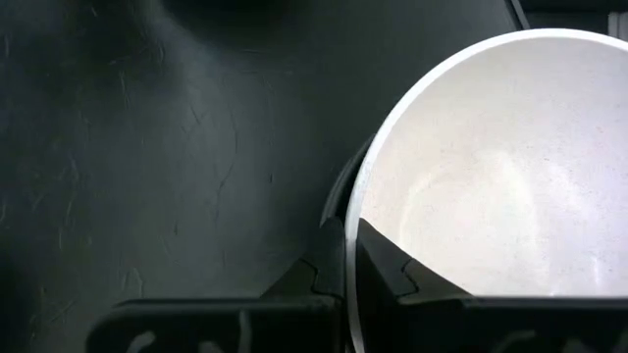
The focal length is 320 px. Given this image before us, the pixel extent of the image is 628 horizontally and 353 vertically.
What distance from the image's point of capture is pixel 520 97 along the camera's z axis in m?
0.130

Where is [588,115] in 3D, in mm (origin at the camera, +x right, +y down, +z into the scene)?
(112, -27, 130)

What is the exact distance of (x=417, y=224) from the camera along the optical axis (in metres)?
0.143

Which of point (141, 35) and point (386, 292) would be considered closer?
point (386, 292)

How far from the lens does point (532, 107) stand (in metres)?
0.132

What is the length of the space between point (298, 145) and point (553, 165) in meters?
0.146

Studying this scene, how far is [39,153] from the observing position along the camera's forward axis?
0.208m

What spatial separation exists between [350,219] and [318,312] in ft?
0.203

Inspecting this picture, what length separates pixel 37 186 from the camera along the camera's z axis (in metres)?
0.205

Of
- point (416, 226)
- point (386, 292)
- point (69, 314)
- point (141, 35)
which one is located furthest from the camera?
point (141, 35)

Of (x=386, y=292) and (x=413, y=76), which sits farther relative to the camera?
(x=413, y=76)

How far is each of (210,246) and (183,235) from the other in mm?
19

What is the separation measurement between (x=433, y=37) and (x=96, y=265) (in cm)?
28.7

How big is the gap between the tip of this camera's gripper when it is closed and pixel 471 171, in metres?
0.075

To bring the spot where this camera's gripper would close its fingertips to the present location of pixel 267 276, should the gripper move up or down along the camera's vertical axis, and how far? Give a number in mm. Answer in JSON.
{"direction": "down", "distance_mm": 45}

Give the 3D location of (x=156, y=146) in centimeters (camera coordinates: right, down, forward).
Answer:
(-10.9, -2.3, 21.5)

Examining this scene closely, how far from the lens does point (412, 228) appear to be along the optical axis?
0.142m

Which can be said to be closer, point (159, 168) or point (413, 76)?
point (159, 168)

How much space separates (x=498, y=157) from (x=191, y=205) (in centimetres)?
18.3

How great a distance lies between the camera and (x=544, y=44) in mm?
112

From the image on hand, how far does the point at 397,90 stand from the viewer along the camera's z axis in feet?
0.773

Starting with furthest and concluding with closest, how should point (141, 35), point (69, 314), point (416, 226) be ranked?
point (141, 35), point (69, 314), point (416, 226)

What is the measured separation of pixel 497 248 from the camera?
0.477ft

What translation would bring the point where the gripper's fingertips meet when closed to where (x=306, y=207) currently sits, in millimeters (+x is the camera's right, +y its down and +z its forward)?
(-17, 0, 110)

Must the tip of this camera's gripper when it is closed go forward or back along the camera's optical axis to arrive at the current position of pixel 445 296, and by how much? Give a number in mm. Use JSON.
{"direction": "back", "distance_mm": 52}

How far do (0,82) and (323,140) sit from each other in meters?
0.220

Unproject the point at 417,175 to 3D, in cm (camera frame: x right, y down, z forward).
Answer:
(4.5, -0.2, 14.0)
